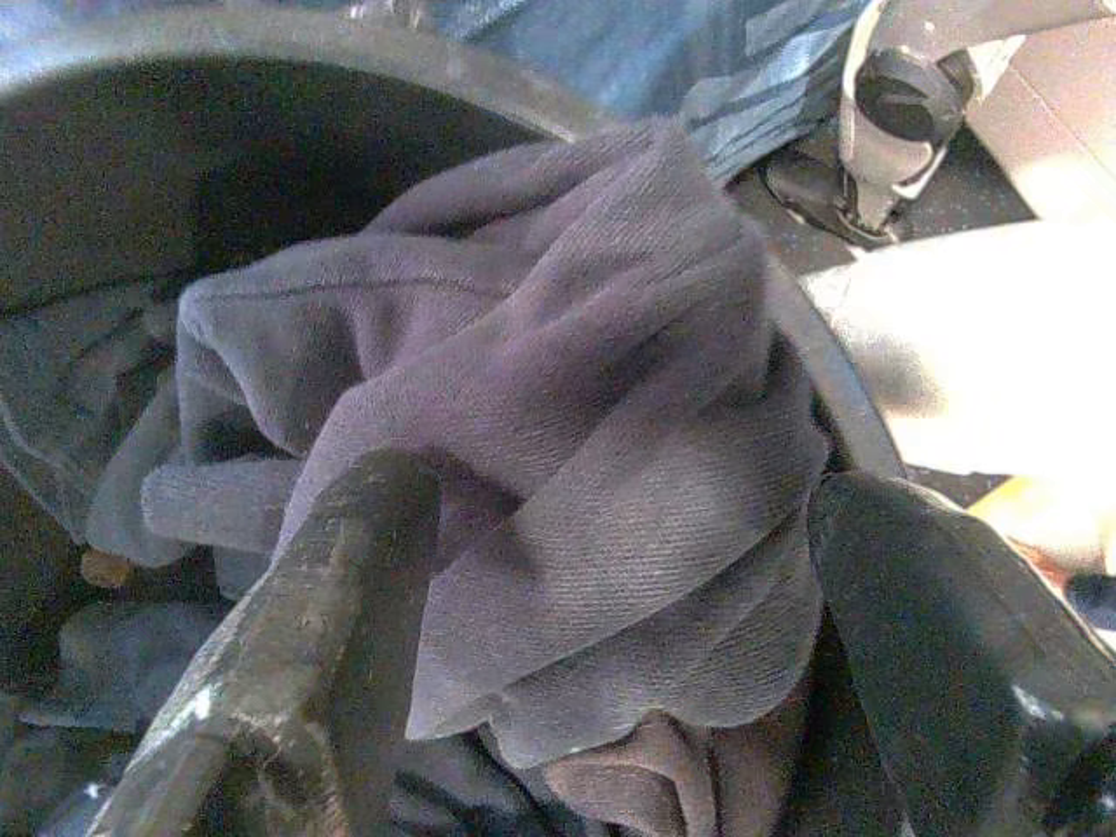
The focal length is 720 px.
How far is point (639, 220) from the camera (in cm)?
10.0
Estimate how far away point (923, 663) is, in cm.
7.3
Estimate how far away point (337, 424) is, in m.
0.121
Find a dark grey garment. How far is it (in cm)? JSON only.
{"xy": [544, 323], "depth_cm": 10.6}
